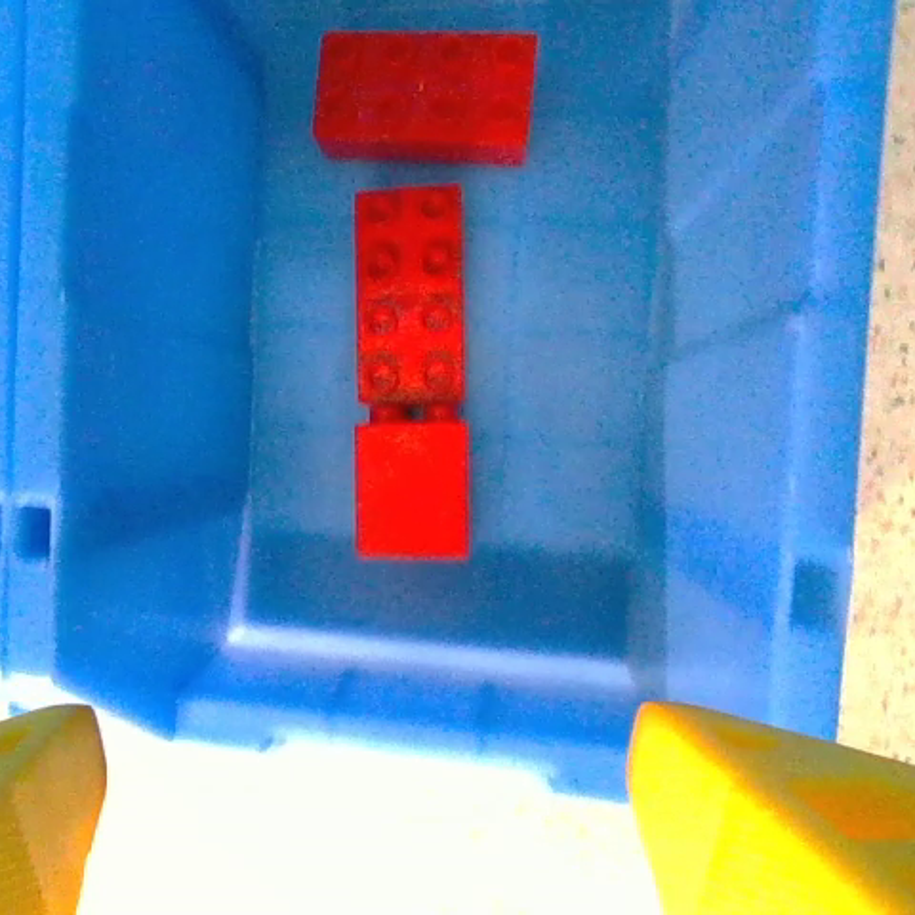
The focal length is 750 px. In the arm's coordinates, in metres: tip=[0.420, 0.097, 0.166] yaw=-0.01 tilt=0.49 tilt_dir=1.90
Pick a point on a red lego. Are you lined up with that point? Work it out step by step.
Red lego: pixel (412, 466)
Spot straight below the gripper: (444, 570)
Error right in the image ~ -0.006 m
Error up in the image ~ 0.034 m
Image right, in the arm's axes = (cos(yaw), sin(yaw)) = (cos(-0.01), sin(-0.01)) = (1.000, -0.010)
Image up, in the arm's axes = (-sin(yaw), cos(yaw)) = (0.010, 1.000)
Move = error right * image right + error up * image up = -0.006 * (1.000, -0.010) + 0.034 * (0.010, 1.000) = (-0.006, 0.034) m
Goal = tip + move = (0.420, 0.097) + (-0.006, 0.034) = (0.414, 0.131) m
Distance to move = sqrt((-0.006)**2 + 0.034**2) = 0.035 m
Lined up (within 0.02 m)? 0.035 >= 0.02, so no
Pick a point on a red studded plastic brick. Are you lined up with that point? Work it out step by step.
Red studded plastic brick: pixel (420, 96)
Spot straight below the gripper: (444, 570)
Error right in the image ~ -0.003 m
Error up in the image ~ 0.142 m
Image right, in the arm's axes = (cos(yaw), sin(yaw)) = (cos(-0.01), sin(-0.01)) = (1.000, -0.010)
Image up, in the arm's axes = (-sin(yaw), cos(yaw)) = (0.010, 1.000)
Move = error right * image right + error up * image up = -0.003 * (1.000, -0.010) + 0.142 * (0.010, 1.000) = (-0.002, 0.142) m
Goal = tip + move = (0.420, 0.097) + (-0.002, 0.142) = (0.418, 0.239) m
Distance to move = sqrt((-0.002)**2 + 0.142**2) = 0.142 m
Lined up (within 0.02 m)? 0.142 >= 0.02, so no
